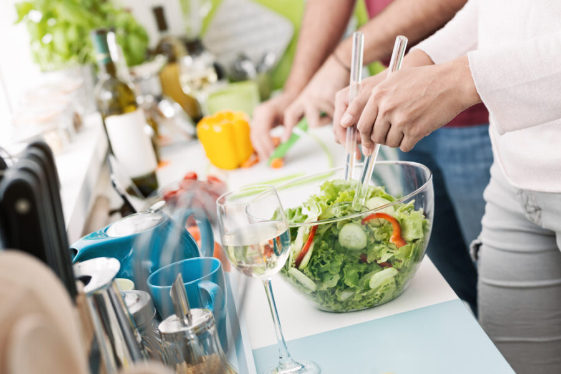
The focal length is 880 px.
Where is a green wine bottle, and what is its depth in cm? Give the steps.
Position in the image: (124, 119)
Edges: (93, 31), (148, 194)
Size in the image = sqrt((148 - 93)^2 + (194 - 31)^2) = 172 px
Physical size ≈ 32.9 cm
Distance from the camera = focal length * physical size / size in the image = 880 * 32.9 / 172 = 168.3 cm
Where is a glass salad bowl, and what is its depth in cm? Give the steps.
Position in the image: (359, 237)
Edges: (291, 284), (432, 179)
Size in the image = sqrt((432 - 291)^2 + (284 - 179)^2) = 176 px
Physical size ≈ 20.7 cm
Distance from the camera = focal length * physical size / size in the image = 880 * 20.7 / 176 = 103.5 cm
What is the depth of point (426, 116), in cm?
102.1
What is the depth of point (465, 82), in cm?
99.6
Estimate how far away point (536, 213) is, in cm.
116.0
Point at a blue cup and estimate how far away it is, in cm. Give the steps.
Position in the image: (195, 288)
Edges: (154, 272), (225, 304)
Size in the image = sqrt((225 - 154)^2 + (304 - 272)^2) = 78 px
Physical size ≈ 8.6 cm
Distance from the camera = focal length * physical size / size in the image = 880 * 8.6 / 78 = 97.0 cm
